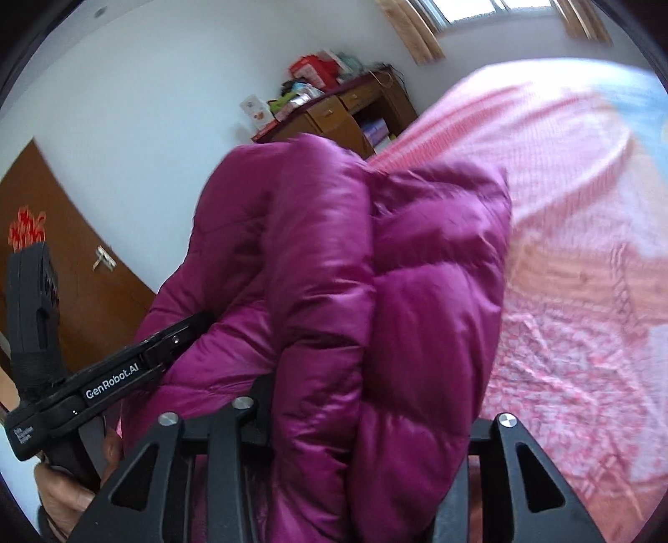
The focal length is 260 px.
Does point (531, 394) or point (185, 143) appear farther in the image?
point (185, 143)

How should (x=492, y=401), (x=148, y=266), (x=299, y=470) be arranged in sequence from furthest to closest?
(x=148, y=266)
(x=492, y=401)
(x=299, y=470)

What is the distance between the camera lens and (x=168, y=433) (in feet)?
0.180

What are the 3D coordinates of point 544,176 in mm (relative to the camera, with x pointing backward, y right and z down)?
(-142, 165, -88)

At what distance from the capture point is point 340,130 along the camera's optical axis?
53.49 inches

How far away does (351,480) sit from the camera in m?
0.062

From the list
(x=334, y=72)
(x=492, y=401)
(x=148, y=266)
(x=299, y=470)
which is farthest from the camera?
(x=334, y=72)

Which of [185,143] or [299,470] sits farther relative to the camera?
[185,143]

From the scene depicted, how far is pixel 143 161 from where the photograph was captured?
3.694ft

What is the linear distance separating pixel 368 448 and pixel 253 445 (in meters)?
0.034

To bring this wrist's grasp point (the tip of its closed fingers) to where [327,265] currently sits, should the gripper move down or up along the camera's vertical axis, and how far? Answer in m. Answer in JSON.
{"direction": "up", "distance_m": 0.043}

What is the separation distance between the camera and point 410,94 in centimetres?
159.8

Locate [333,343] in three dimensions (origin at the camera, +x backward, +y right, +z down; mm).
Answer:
(-76, -1, 17)

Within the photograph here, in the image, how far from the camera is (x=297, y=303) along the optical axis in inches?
3.26

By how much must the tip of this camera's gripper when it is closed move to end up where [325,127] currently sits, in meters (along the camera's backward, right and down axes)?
(-1.169, -0.069, -0.963)

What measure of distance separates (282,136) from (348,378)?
1719mm

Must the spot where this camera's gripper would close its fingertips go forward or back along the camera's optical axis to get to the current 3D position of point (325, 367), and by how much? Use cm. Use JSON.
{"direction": "back", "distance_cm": 5.6}

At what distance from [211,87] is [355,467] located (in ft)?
6.875

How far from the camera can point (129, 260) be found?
117.8 cm

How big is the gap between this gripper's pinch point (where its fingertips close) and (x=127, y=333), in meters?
1.456

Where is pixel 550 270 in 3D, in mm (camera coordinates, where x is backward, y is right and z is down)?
(-108, 119, -9)

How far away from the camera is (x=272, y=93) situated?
60.79 inches

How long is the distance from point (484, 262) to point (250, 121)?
6.507 feet

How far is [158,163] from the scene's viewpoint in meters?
1.199

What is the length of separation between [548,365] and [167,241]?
5.730 ft

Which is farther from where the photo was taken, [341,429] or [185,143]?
[185,143]

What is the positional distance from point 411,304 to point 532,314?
79 mm
